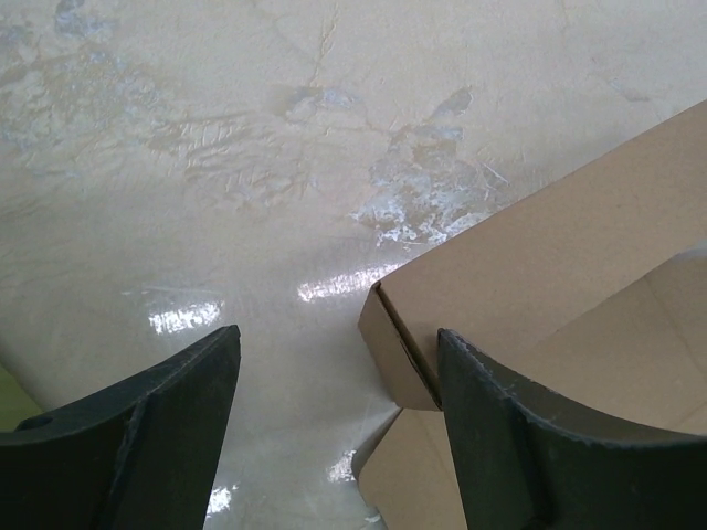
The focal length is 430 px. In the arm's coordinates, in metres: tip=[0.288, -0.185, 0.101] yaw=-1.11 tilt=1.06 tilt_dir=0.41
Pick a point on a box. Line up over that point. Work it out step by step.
Box: pixel (578, 287)
Spot straight below the gripper: (327, 348)
Gap right in the image ≈ 0.090 m
Gap up in the image ≈ 0.020 m
Image right, in the arm's axes = (cos(yaw), sin(yaw)) = (cos(-1.11), sin(-1.11)) = (0.445, -0.896)
Image up, in the arm's axes = (-sin(yaw), cos(yaw)) = (0.896, 0.445)
Move = gap right × image right + gap up × image up = 0.090 × (0.445, -0.896) + 0.020 × (0.896, 0.445) = (0.058, -0.072) m
Target = tip + move = (0.288, -0.185) + (0.058, -0.072) = (0.346, -0.257) m
Distance to move = √(0.058² + (-0.072)²) = 0.092 m
Lined up before moving (within 0.02 m)? 0.092 ≥ 0.02, so no
